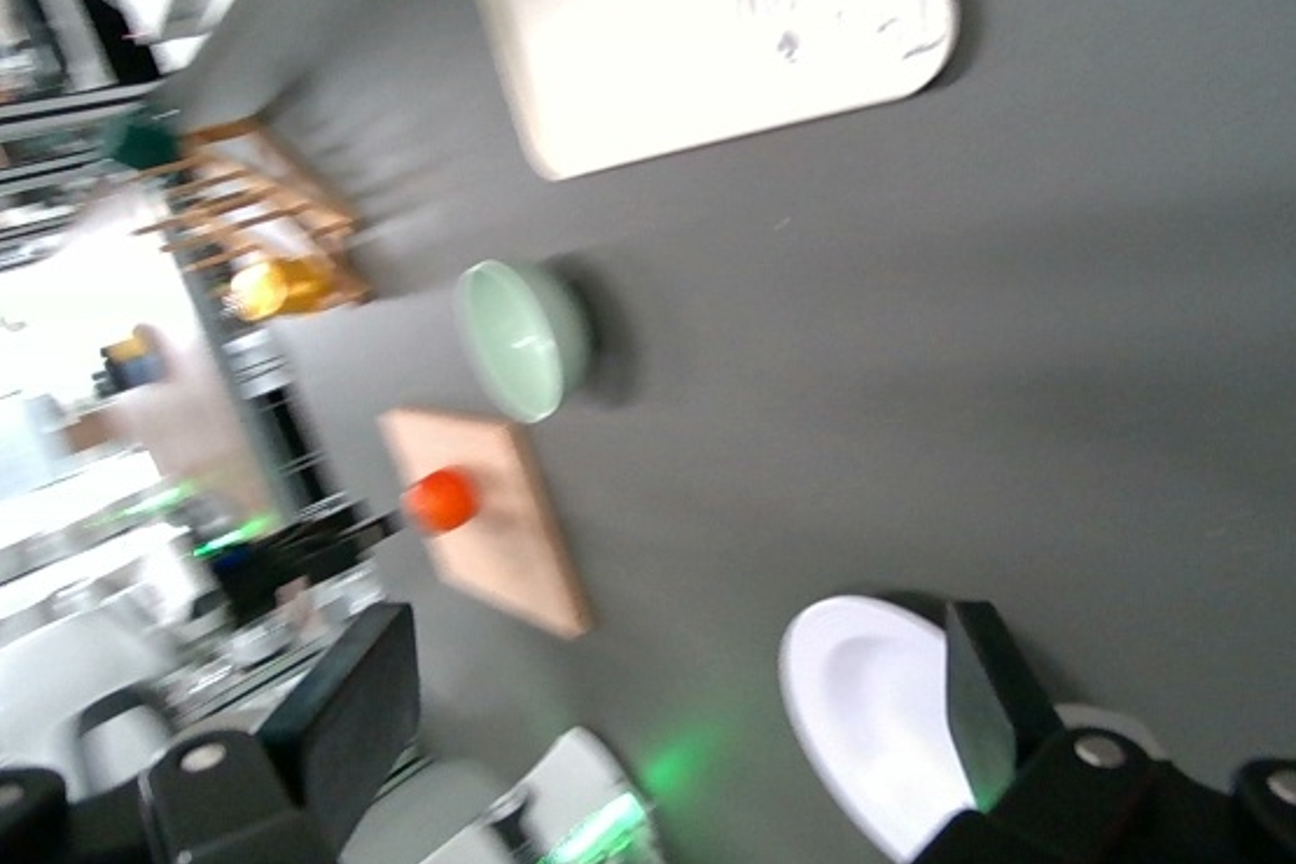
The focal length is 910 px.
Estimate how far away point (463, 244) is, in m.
0.839
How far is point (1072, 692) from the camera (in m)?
0.491
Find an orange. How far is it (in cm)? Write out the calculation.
Location: (442, 498)
Endpoints: (429, 474), (456, 529)
Span in pixels = sqrt((456 - 429)^2 + (529 - 474)^2) = 61 px
True span: about 6.7 cm
Depth = focal length * true span / span in pixels = 910 * 6.7 / 61 = 100.0 cm
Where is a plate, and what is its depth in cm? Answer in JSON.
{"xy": [869, 708], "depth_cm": 61.3}
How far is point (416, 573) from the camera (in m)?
1.324
